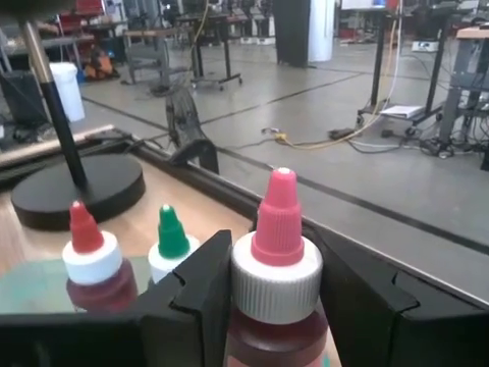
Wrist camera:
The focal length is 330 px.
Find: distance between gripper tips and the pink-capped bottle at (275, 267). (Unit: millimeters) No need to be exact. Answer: 20
